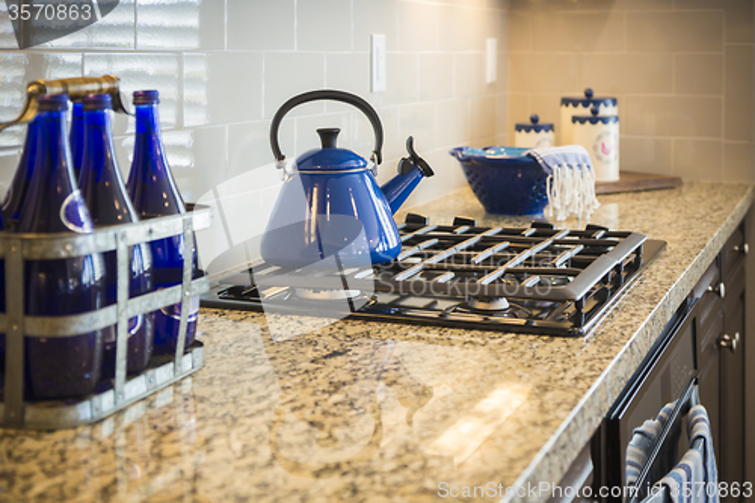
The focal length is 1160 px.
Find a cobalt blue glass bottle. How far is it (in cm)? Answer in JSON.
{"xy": [65, 274], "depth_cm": 113.6}
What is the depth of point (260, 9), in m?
1.78
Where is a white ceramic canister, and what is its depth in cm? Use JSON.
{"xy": [598, 142], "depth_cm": 252.1}
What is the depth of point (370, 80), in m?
2.14
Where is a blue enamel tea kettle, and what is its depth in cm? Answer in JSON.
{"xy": [337, 198], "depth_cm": 154.2}
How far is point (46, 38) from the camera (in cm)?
141.7
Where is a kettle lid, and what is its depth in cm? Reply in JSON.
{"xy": [329, 154], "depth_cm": 156.9}
